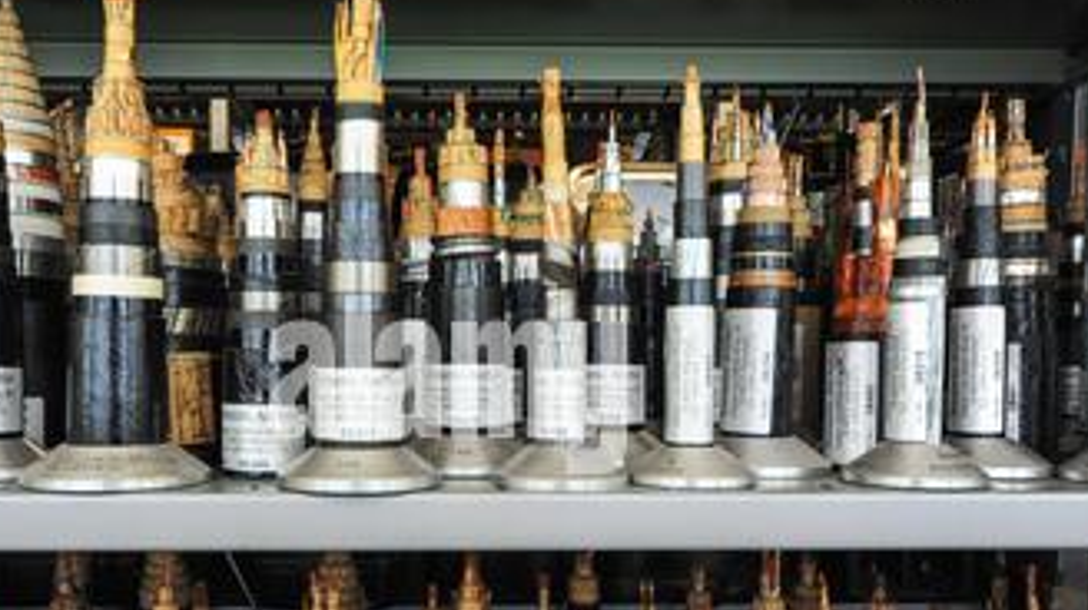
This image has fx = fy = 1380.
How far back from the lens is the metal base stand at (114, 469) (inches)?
39.6 in.
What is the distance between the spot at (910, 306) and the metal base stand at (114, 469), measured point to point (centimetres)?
62.2 cm.
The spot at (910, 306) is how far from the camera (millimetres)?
1084 mm.
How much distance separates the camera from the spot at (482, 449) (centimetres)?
106.9 cm.
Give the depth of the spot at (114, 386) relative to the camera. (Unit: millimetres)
1030 mm.
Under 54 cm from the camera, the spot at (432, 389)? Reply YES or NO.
NO.
